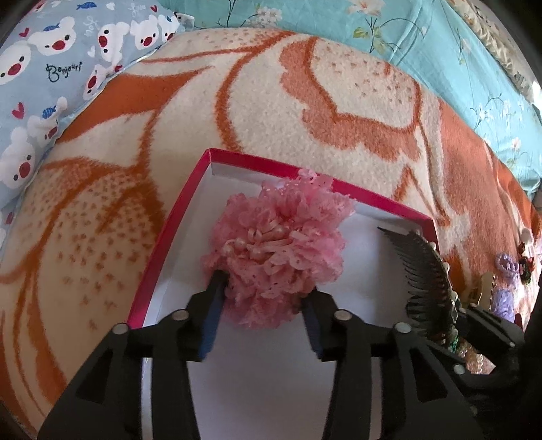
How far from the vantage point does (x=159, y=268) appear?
11.0cm

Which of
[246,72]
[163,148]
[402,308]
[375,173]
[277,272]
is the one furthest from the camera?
[246,72]

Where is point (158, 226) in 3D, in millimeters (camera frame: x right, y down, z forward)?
(-76, 4, 142)

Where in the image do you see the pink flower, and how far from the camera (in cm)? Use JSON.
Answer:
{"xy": [277, 250], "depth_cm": 9.9}

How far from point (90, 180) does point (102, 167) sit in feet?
0.060

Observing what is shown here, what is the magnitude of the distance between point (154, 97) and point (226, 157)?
16.3cm

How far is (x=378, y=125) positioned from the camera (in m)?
0.227

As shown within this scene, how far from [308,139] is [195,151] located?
0.370 ft

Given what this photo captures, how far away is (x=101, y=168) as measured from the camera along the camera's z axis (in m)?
0.157

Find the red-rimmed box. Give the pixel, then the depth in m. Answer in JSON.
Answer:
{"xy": [169, 233], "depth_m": 0.117}

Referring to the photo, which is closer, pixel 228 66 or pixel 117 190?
pixel 117 190

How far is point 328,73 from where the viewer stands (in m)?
0.246

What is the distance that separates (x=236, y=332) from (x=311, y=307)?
5.4cm

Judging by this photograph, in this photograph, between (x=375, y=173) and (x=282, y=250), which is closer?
(x=282, y=250)

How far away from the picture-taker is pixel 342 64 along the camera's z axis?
9.50 inches

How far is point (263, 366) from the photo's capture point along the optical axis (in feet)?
0.343

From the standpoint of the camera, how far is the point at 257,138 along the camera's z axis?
196 mm

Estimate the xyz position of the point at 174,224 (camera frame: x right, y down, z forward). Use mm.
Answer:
(-53, 2, 121)

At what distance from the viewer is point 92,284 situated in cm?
11.0
